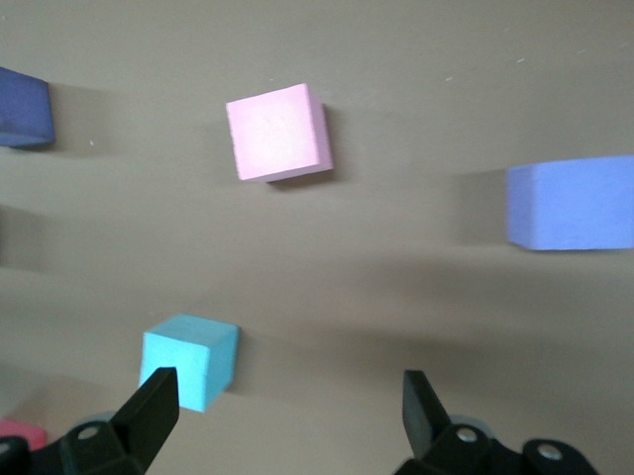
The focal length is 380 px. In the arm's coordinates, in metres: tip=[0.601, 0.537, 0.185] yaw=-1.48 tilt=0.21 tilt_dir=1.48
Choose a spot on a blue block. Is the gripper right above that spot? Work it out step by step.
Blue block: pixel (196, 345)
Spot straight below the gripper: (348, 288)
Offset right in the picture ≈ -0.121 m
Offset up in the picture ≈ -0.041 m
Picture right, in the arm's axes = (cos(yaw), sin(yaw)) = (cos(-1.48), sin(-1.48)) = (0.091, -0.996)
Picture up, in the arm's axes = (-sin(yaw), cos(yaw)) = (0.996, 0.091)
Move = offset right × picture right + offset up × picture up = -0.121 × (0.091, -0.996) + (-0.041) × (0.996, 0.091) = (-0.052, 0.117) m
New position = tip + move = (0.601, 0.537) + (-0.052, 0.117) = (0.549, 0.654) m
Distance to move = √((-0.052)² + 0.117²) = 0.128 m
Lined up (within 0.02 m)? 0.128 ≥ 0.02, so no
